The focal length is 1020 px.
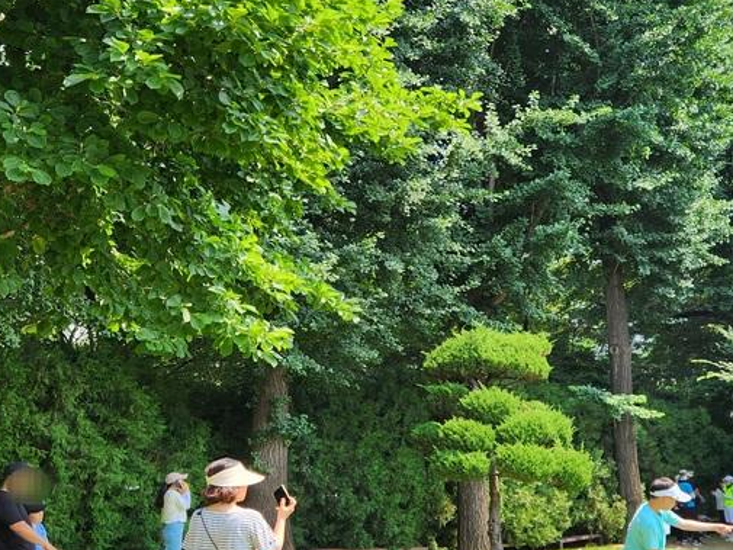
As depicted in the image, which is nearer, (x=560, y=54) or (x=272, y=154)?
(x=272, y=154)

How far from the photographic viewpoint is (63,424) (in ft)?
50.2

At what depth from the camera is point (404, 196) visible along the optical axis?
51.2 ft

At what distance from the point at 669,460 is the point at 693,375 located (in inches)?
134

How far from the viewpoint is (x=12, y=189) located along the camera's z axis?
7882 millimetres

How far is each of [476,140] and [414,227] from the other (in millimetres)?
2073

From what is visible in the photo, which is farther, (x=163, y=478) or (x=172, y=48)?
(x=163, y=478)

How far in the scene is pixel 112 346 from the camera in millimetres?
16119

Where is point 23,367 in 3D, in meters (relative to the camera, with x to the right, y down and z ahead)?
(-4.83, 1.31, 15.00)

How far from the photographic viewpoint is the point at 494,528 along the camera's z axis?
16.4 m

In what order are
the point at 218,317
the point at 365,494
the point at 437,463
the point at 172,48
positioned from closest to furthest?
the point at 172,48 → the point at 218,317 → the point at 437,463 → the point at 365,494

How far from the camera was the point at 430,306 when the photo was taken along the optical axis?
16.8 m

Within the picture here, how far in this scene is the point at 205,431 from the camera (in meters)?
17.1

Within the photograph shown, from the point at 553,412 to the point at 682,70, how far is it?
8200mm

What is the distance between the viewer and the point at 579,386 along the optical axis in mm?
20529

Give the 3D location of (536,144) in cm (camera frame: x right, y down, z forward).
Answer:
(316, -243, 1858)

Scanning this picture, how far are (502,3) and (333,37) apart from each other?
9973mm

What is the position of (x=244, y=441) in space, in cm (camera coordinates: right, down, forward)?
(-203, 283, 1759)

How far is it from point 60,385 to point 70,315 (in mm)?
5297

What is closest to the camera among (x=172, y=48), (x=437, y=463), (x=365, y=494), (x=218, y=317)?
(x=172, y=48)

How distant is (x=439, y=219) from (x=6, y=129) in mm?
10117

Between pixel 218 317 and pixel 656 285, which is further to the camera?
pixel 656 285

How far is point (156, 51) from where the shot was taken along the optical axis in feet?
22.1
